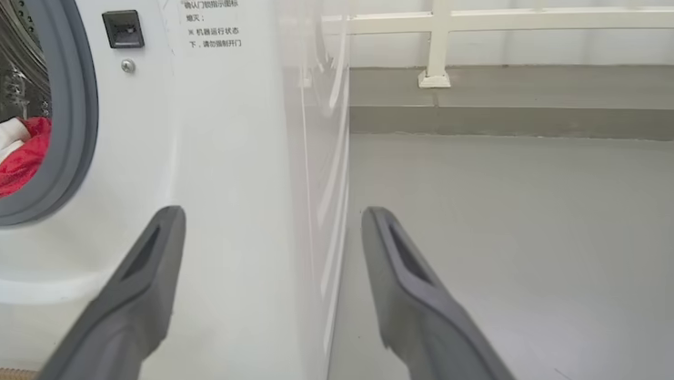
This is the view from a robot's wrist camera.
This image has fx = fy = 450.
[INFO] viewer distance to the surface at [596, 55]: 124.8 cm
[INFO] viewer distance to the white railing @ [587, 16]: 111.2 cm
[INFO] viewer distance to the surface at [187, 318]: 35.8 cm
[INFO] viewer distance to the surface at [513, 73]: 124.8 cm
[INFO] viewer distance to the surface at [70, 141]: 29.1 cm
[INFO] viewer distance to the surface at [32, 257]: 36.8 cm
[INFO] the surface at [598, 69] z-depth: 124.9 cm
